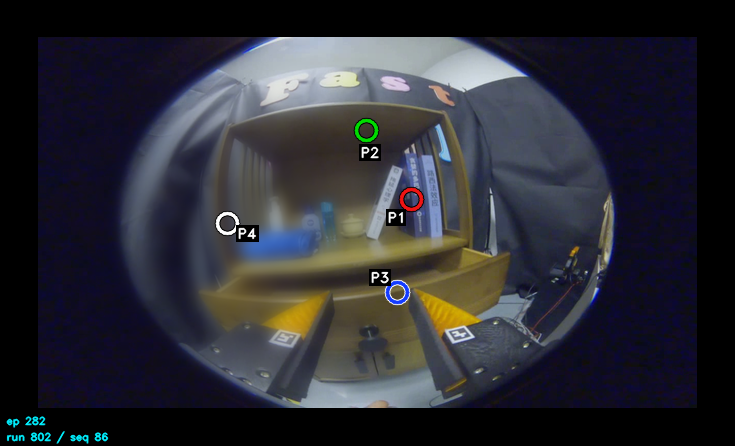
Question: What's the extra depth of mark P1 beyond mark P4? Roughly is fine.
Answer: About 20cm.

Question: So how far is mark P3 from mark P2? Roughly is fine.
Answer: About 49cm.

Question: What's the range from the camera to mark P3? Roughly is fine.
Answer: About 20cm.

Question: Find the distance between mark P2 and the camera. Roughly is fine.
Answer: About 42cm.

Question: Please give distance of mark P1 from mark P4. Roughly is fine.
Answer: About 46cm.

